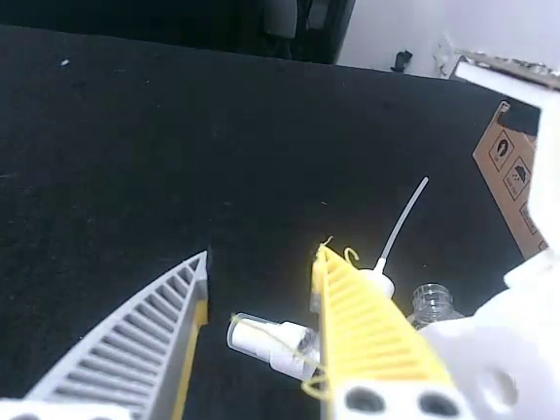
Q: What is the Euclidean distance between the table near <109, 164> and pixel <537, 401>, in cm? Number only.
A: 30.3
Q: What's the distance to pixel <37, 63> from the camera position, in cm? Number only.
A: 41.3
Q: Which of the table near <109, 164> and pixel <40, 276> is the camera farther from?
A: table near <109, 164>
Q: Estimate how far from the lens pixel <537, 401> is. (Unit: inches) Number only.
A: 3.7
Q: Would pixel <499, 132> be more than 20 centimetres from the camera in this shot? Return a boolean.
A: True
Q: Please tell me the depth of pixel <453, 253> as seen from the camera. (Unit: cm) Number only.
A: 31.5
